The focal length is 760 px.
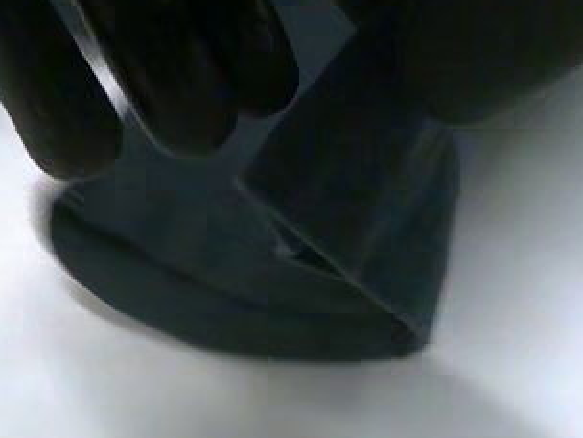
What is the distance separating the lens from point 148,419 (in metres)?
0.244

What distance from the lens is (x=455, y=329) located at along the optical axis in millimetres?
223

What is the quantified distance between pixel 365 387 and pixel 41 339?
132 mm

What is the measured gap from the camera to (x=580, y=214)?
0.233 metres

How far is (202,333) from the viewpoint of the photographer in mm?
258

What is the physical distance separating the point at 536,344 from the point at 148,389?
123 millimetres

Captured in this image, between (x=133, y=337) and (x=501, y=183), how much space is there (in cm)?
13.7

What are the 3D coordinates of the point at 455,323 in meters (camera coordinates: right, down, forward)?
(0.048, 0.030, 0.224)

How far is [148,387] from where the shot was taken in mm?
252

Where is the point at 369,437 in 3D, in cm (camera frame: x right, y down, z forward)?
(2.1, 6.0, 21.2)

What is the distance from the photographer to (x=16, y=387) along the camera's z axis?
0.274m

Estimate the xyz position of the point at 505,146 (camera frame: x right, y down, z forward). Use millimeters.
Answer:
(73, -25, 258)

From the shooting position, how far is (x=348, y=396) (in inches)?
8.73

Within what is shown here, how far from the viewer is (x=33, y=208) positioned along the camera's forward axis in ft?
1.121

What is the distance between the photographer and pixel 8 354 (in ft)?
0.939

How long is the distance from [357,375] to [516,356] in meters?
0.045
